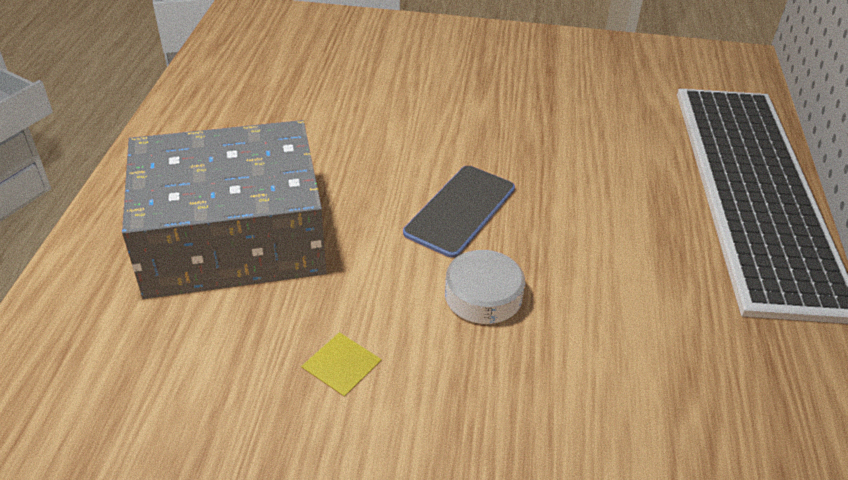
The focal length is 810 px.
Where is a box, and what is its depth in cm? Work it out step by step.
Position in the image: (222, 209)
Opposite edges: (123, 220), (318, 193)
Size in pixels = sqrt((318 - 123)^2 + (220 - 193)^2) = 197 px
True size ≈ 19.8 cm
Distance from the camera = focal length * true size / size in pixels = 810 * 19.8 / 197 = 81.4 cm
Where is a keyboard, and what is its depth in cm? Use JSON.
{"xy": [763, 210], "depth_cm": 98.4}
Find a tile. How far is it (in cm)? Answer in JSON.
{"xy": [341, 364], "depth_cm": 81.4}
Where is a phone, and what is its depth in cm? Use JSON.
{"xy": [459, 211], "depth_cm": 98.0}
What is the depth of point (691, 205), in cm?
101.3
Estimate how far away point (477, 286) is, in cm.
85.2
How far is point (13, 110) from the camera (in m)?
1.914
